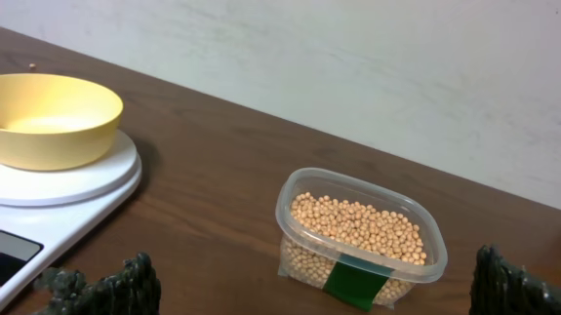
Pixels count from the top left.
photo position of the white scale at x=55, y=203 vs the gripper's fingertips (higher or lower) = higher
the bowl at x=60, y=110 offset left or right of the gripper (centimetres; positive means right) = -26.0
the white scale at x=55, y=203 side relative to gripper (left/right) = left
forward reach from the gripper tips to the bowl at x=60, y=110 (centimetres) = 24.9
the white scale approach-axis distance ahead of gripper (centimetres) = 15.5
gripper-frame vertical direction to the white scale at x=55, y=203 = down
